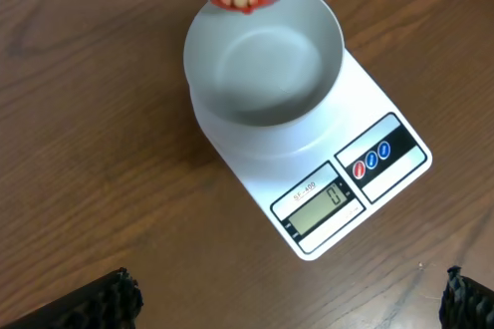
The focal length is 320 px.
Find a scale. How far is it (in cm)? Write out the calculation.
Location: (324, 165)
Edges: (243, 184), (374, 82)
Size in the image = sqrt((374 - 243)**2 + (184 - 82)**2) = 166 px
Actual size ~ 15.0 cm
Depth = focal length * actual size / size in the image = 320 * 15.0 / 166 = 28.9 cm
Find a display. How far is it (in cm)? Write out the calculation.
Location: (331, 198)
Edges: (295, 226), (341, 190)
Size in the image = sqrt((341 - 295)**2 + (226 - 190)**2) = 58 px
Actual size ~ 5.2 cm
Depth = focal length * actual size / size in the image = 320 * 5.2 / 58 = 28.7 cm
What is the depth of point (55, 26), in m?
0.341
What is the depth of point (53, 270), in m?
0.304
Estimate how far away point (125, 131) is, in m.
0.321
